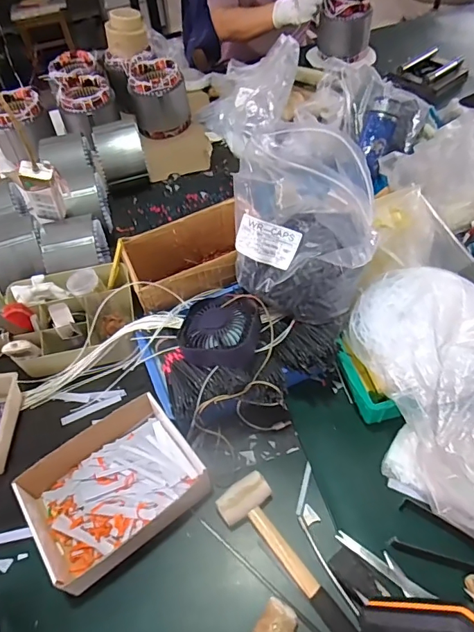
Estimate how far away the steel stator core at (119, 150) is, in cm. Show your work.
Opposite edges: (113, 122), (127, 180)
Actual size ≈ 15.2 cm
Size in the image = sqrt((127 - 113)^2 + (180 - 122)^2) = 60 px
Focal length ≈ 450 px
Depth = focal length * actual size / size in the image = 450 * 15.2 / 60 = 114.0 cm
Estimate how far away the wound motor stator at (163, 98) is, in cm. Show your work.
Opposite edges: (150, 59), (167, 138)
Actual size ≈ 23.0 cm
Size in the image = sqrt((167 - 150)^2 + (138 - 59)^2) = 81 px
Depth = focal length * actual size / size in the image = 450 * 23.0 / 81 = 127.8 cm
